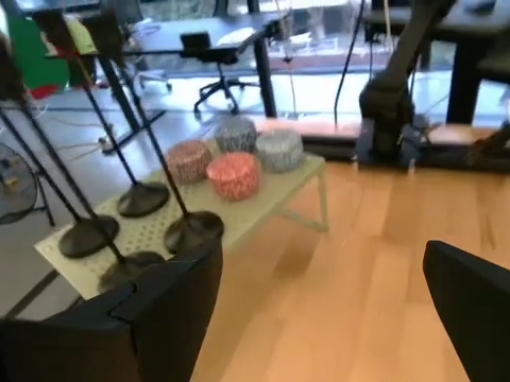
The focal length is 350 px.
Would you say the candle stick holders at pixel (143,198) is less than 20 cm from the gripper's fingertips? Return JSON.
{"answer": false}

